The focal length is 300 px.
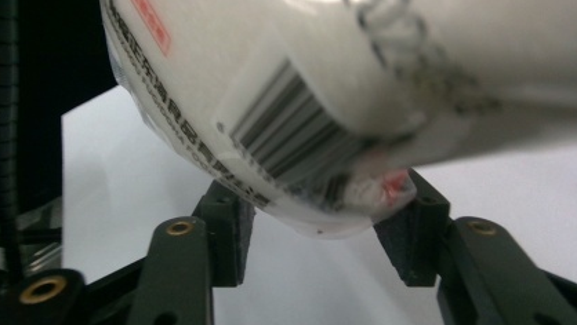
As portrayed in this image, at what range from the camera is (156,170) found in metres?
0.236

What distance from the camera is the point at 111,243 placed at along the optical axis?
0.660 feet

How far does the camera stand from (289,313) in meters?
0.142

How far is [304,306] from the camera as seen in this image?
142 mm

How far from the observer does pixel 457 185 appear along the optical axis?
0.529 ft

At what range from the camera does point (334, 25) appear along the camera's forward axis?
3.9 centimetres

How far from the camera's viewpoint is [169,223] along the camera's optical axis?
70 mm

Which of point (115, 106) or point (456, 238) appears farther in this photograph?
point (115, 106)

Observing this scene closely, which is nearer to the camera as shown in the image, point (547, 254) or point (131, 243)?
point (547, 254)

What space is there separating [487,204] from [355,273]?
2.98 inches

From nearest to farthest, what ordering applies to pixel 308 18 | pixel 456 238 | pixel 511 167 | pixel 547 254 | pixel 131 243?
1. pixel 308 18
2. pixel 456 238
3. pixel 547 254
4. pixel 511 167
5. pixel 131 243

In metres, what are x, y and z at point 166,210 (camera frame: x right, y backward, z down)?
(-0.084, -0.206, 0.033)

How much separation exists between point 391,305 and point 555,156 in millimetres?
119

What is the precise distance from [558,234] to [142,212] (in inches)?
9.30

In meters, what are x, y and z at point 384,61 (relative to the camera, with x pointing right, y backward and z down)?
(0.013, -0.039, -0.013)

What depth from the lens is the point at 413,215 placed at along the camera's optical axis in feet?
0.243

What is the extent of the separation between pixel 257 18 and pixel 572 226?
168mm
